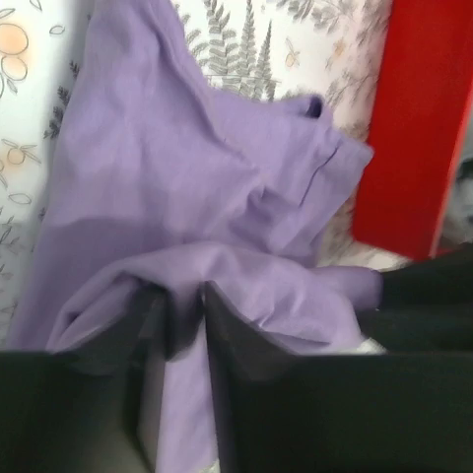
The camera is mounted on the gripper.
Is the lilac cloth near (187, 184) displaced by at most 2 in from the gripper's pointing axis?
yes
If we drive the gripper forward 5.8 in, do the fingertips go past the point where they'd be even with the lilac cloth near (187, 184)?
yes
